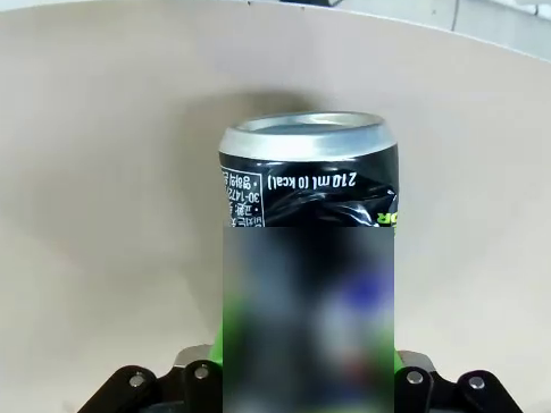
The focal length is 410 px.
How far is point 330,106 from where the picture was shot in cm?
15.7

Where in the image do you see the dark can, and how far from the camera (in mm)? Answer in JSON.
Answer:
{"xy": [309, 287], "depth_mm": 106}

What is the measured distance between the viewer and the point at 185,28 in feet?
0.44

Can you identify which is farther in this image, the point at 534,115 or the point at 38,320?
the point at 534,115

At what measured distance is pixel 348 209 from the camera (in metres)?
0.11

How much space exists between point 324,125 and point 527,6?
1518 millimetres

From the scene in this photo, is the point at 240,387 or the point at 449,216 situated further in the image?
the point at 449,216

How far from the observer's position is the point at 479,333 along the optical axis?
223mm

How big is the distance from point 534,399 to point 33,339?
1.211ft

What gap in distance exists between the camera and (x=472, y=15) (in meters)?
1.10

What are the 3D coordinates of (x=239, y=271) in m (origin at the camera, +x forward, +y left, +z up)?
(0.111, 0.010, -0.018)

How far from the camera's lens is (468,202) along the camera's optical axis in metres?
0.19

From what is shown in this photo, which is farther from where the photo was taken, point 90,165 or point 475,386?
point 90,165

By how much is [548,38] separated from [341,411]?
1647mm

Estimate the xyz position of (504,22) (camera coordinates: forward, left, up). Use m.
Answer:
(1.138, -0.767, 0.626)

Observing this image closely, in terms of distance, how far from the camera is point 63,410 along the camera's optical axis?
164 mm

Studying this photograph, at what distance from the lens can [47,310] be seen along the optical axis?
149 millimetres

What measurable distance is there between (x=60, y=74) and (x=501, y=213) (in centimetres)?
21.5
